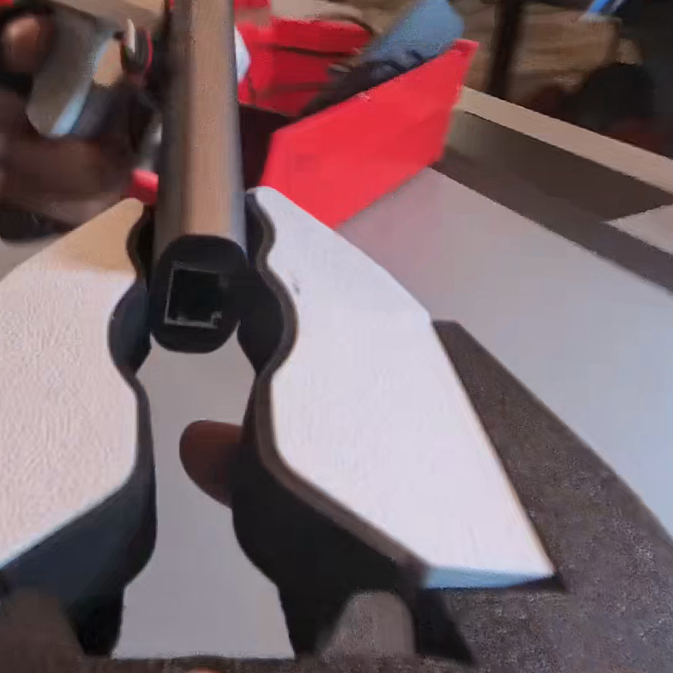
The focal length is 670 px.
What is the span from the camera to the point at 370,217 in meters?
0.513

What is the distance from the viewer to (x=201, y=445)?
0.947 feet

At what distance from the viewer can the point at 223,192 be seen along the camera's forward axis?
101mm

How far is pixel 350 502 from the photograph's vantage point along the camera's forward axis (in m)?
0.074

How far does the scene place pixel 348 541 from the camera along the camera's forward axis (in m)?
0.071

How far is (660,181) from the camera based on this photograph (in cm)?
60.3

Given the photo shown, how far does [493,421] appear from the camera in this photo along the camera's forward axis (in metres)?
0.086
